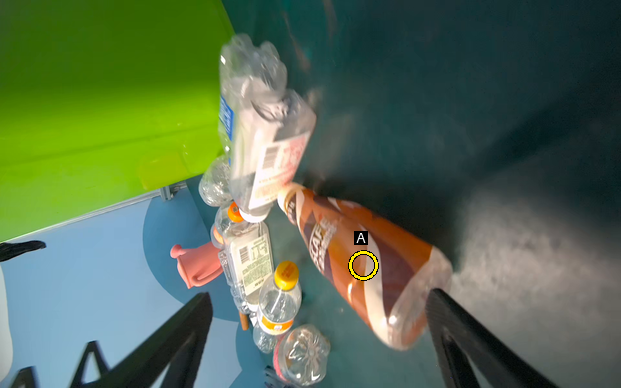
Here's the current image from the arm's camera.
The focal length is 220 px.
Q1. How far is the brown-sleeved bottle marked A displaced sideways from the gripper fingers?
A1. right 3.1 cm

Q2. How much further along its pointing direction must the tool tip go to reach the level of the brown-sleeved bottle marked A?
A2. ~2.8 cm

